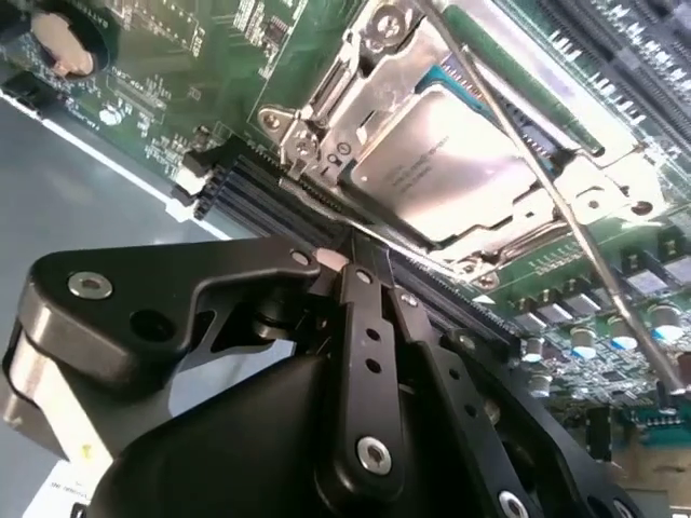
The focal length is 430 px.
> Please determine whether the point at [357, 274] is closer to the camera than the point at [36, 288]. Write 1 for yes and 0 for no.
0
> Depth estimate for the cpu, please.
11.5 centimeters.
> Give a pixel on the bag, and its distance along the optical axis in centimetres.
No bag in this image.
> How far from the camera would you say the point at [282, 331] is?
10.8 centimeters.
